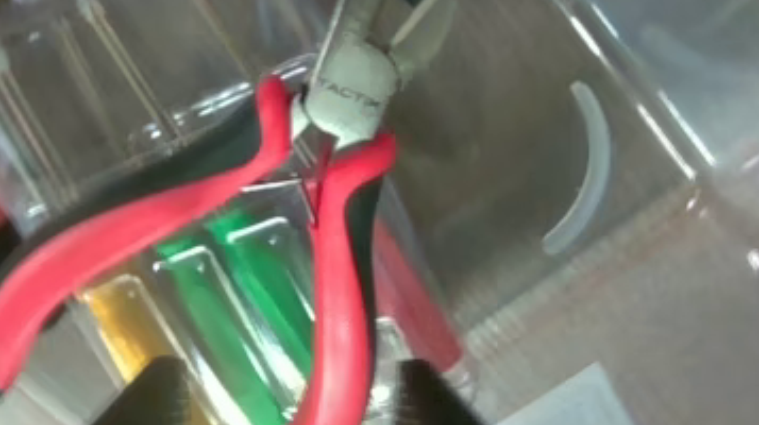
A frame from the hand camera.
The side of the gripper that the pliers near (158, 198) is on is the left.
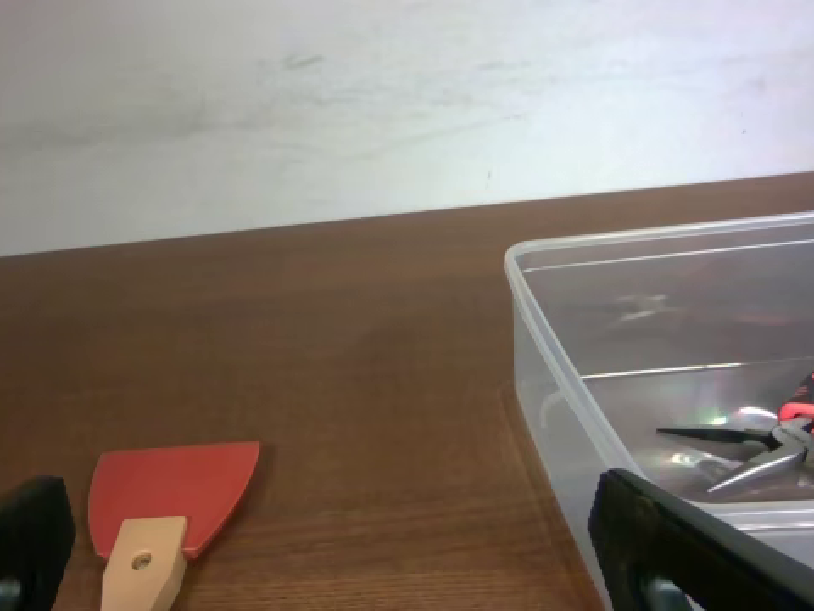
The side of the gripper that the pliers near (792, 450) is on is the right.
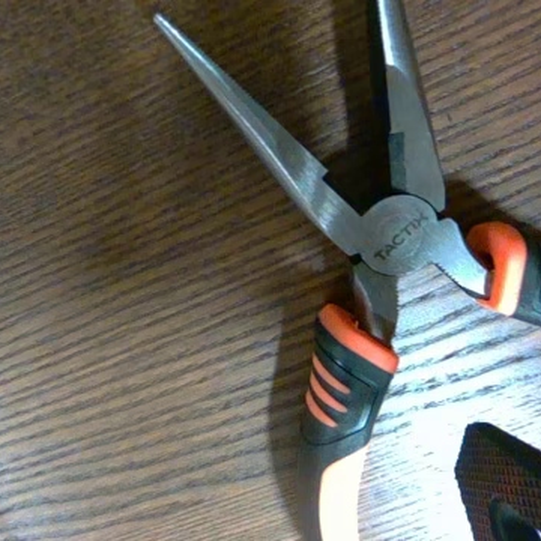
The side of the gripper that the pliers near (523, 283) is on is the right.
